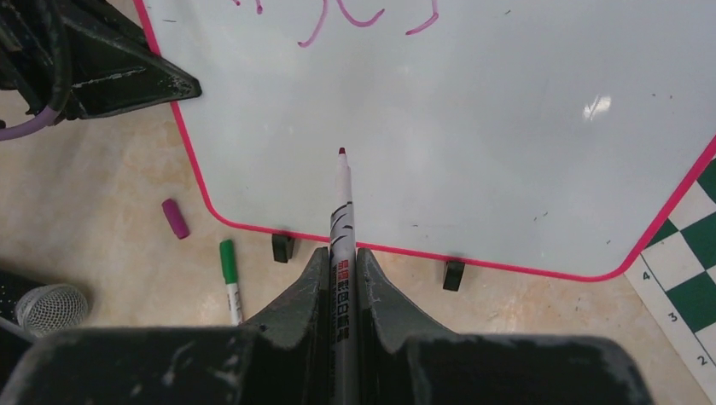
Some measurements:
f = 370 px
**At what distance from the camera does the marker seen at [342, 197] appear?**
0.159 metres

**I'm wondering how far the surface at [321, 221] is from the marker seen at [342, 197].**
0.159 metres

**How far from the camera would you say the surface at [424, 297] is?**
0.330 metres

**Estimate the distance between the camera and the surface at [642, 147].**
0.215 metres

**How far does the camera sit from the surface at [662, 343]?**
0.297 metres

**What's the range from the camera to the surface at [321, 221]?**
0.315 metres

